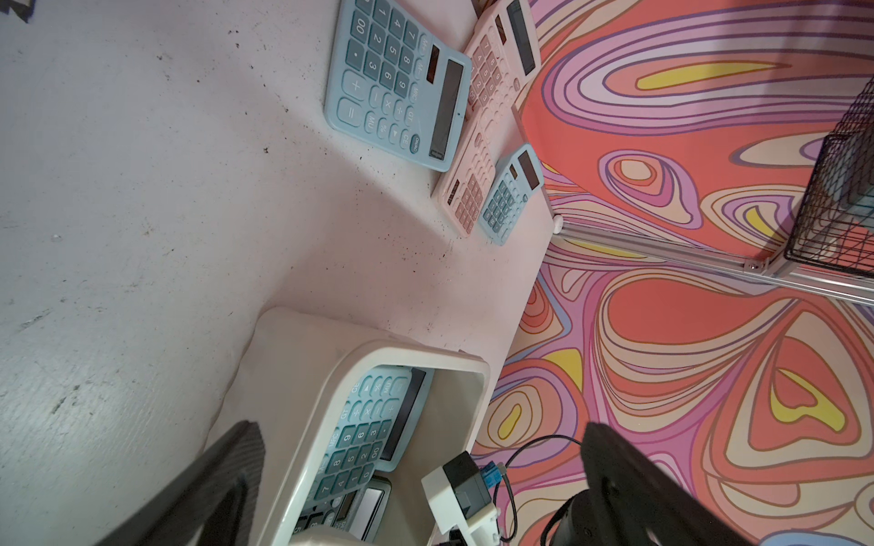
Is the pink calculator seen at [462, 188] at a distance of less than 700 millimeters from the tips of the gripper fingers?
yes
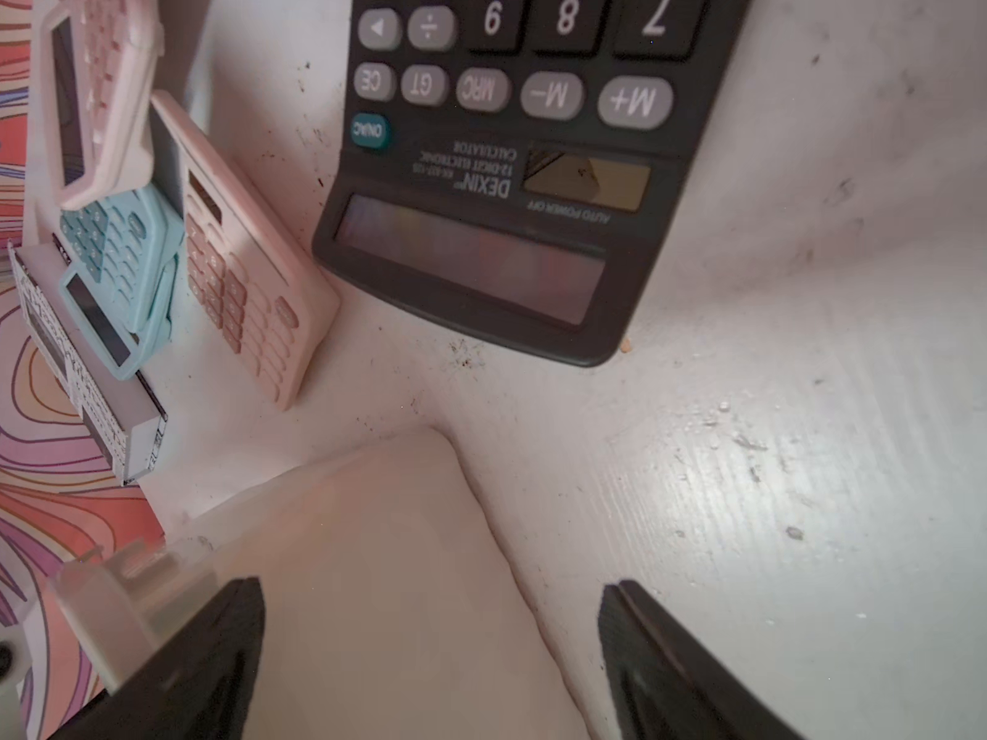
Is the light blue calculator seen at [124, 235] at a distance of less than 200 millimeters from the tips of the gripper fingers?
no
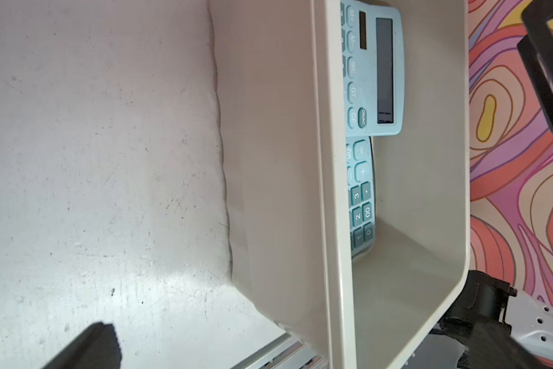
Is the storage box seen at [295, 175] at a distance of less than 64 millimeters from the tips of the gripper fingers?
no
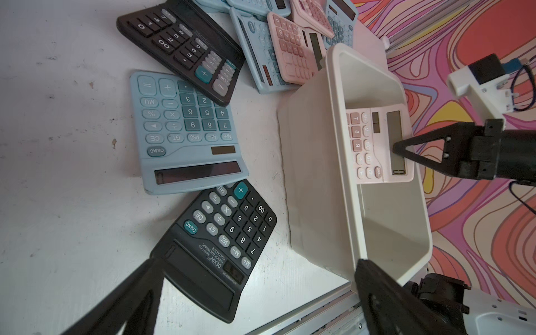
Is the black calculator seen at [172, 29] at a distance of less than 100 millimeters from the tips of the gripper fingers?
no
